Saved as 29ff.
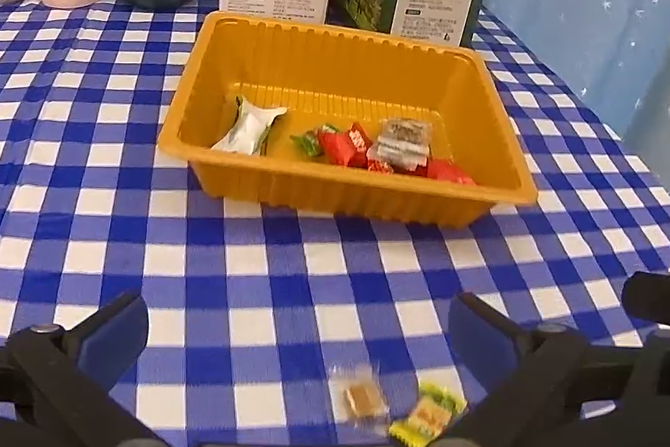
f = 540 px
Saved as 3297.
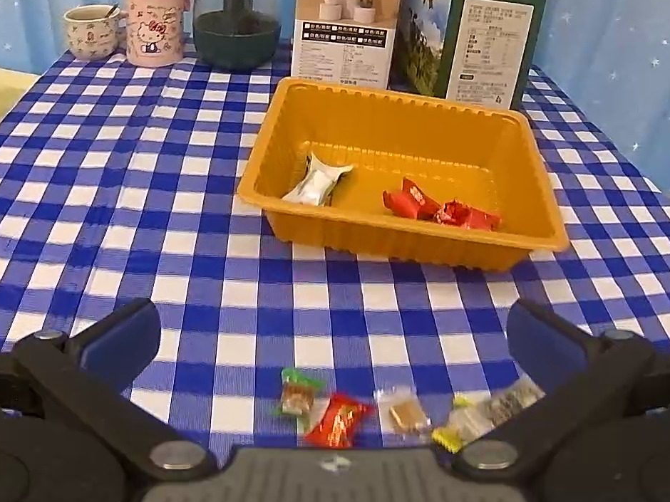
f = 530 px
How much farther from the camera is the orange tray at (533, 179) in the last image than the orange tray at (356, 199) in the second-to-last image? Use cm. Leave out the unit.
9.0
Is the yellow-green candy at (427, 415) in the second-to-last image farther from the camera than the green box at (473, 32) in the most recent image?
Nope.
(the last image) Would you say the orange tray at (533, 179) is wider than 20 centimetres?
Yep.
